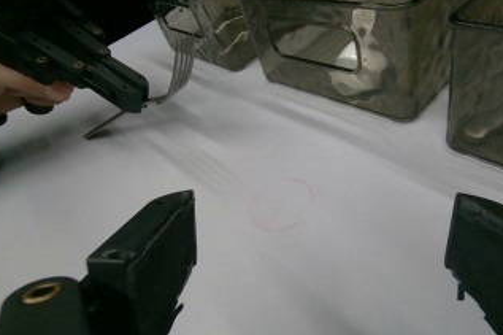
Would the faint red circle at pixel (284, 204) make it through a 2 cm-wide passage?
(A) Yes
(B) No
B
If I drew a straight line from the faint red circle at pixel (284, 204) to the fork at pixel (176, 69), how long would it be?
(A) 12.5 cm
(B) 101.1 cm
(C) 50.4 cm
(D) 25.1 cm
D
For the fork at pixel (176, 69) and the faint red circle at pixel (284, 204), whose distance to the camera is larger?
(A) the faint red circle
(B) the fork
B
